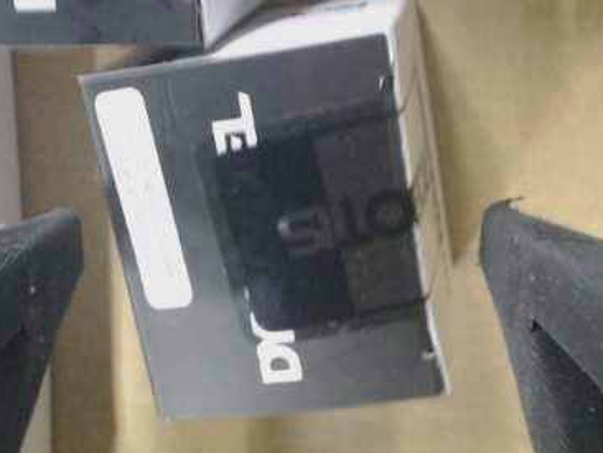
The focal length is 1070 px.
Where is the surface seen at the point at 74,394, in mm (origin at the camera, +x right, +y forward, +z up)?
(-51, 239, -38)

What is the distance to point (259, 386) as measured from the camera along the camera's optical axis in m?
0.174

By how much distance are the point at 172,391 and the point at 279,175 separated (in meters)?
0.042

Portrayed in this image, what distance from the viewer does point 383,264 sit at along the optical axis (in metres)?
0.164

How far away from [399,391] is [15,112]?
0.339 ft

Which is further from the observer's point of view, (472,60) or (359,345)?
(472,60)

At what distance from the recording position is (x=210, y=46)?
163 millimetres

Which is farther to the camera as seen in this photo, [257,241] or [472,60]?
[472,60]

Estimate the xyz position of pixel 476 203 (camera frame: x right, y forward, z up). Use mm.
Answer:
(34, 212, 5)

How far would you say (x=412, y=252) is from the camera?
16.4cm

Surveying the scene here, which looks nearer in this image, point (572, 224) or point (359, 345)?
point (359, 345)

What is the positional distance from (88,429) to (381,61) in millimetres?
127

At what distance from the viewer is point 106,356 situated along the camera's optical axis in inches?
9.26

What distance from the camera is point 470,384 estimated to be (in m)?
0.225

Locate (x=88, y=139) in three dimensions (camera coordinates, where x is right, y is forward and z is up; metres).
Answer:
(-0.044, 0.221, 0.018)

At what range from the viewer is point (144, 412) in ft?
0.782

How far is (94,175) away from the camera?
22.3 centimetres

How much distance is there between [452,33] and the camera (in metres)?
0.203

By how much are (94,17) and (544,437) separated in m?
0.086

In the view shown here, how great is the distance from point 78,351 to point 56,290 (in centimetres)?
9.6

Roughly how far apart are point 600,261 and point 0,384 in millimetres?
72
